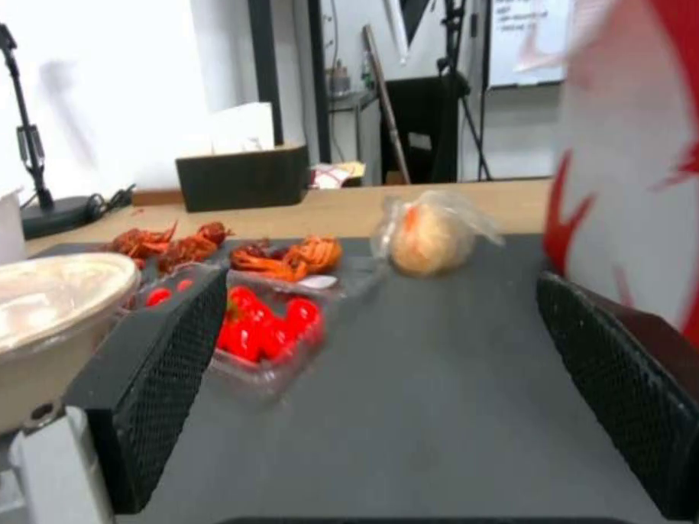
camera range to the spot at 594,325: 9 cm
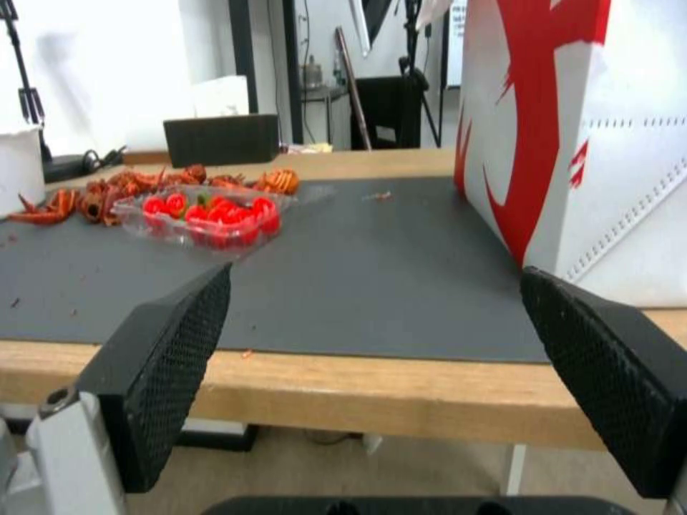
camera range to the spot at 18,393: 23 cm
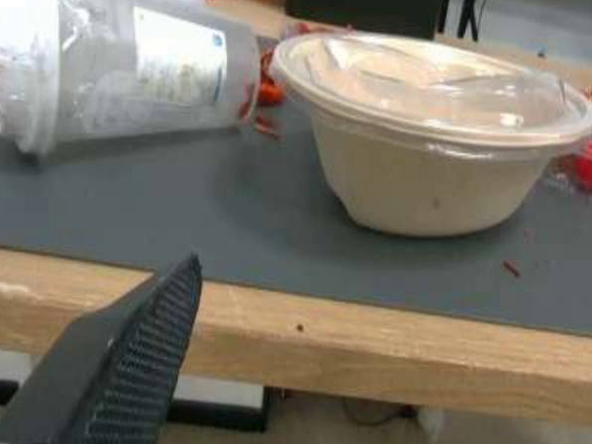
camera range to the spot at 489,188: 25 cm
